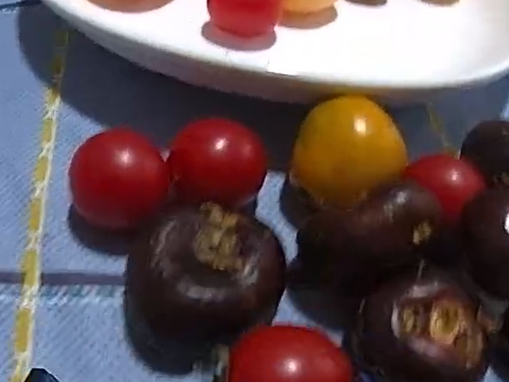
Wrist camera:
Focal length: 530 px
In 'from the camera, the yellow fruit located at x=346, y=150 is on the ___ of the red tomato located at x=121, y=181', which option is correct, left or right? right
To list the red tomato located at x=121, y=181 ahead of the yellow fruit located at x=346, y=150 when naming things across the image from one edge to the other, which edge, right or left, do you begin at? left
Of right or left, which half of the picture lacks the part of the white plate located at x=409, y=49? left
